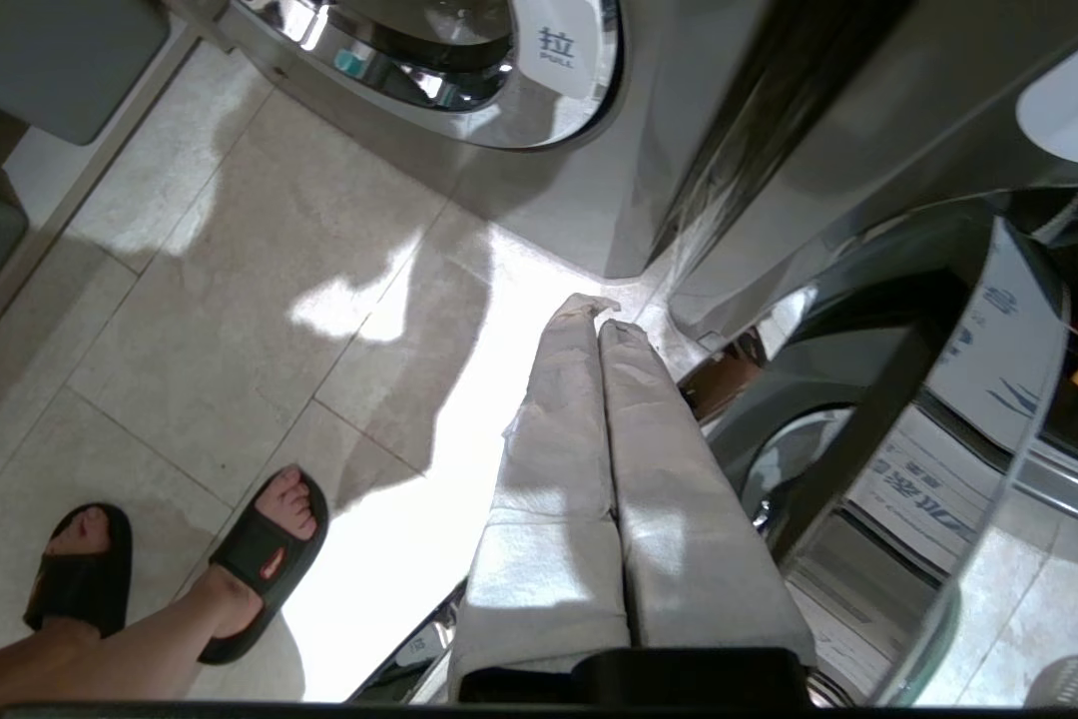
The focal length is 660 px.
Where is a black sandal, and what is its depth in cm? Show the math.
Pixel: (81, 580)
Opposite edges: (41, 563), (129, 574)
Size in the image = √((129 - 41)² + (574 - 563)²) = 89 px
Actual size ≈ 14.4 cm
Distance = focal length × actual size / size in the image = 660 × 14.4 / 89 = 106.8 cm
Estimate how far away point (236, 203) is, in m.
1.26
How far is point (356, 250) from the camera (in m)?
1.20
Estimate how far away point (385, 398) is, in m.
1.14
